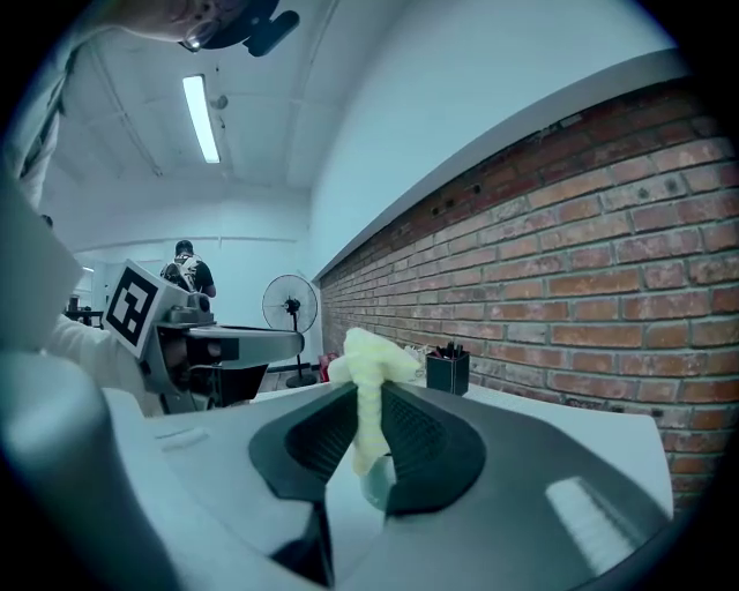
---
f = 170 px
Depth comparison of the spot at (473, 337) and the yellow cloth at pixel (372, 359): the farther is the spot at (473, 337).
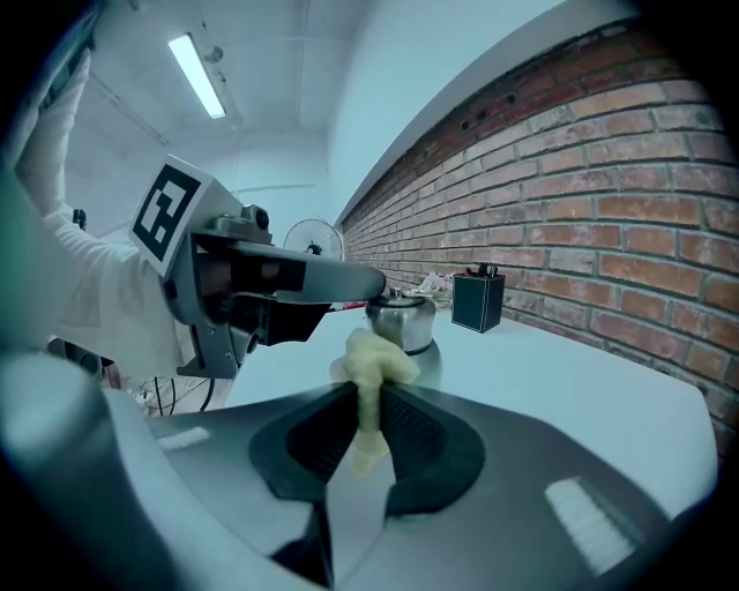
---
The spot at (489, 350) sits 281 mm from the camera.
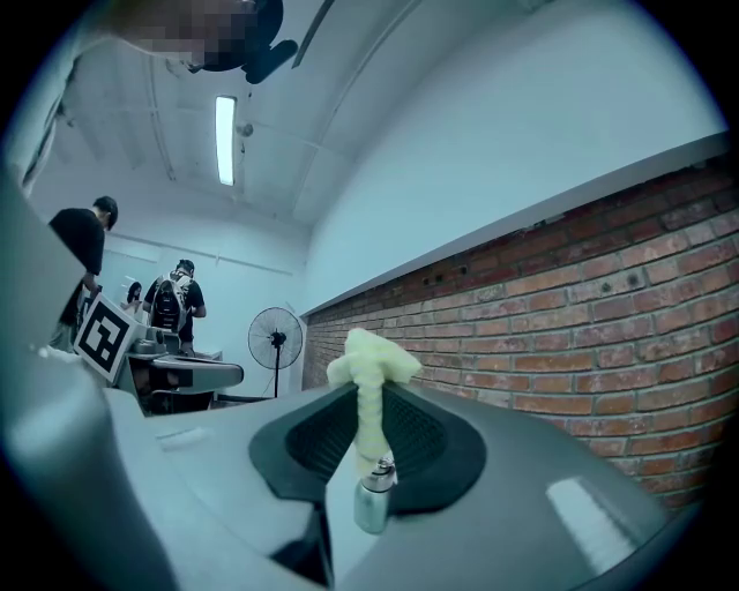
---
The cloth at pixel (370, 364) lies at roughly 98 mm from the camera.
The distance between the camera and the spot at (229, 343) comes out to 2203 mm.
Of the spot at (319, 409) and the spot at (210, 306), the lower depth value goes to the spot at (319, 409).
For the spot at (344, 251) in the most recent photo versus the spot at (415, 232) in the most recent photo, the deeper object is the spot at (344, 251) in the most recent photo.
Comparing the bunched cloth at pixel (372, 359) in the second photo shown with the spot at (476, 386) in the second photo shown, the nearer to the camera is the bunched cloth at pixel (372, 359) in the second photo shown.
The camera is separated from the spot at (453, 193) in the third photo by 598 mm.
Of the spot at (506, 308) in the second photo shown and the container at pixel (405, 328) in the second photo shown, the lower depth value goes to the container at pixel (405, 328) in the second photo shown.
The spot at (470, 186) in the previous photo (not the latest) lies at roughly 505 mm from the camera.
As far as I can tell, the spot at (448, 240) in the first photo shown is 636 mm from the camera.
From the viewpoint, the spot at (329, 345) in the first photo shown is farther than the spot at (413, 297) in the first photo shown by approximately 1506 mm.
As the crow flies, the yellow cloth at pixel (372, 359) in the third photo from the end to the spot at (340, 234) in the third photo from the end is 1378 mm.
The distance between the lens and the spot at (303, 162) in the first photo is 2252 mm.
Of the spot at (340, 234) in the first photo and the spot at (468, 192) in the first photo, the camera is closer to the spot at (468, 192) in the first photo.
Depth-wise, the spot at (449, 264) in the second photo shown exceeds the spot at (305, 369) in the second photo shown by 408 mm.
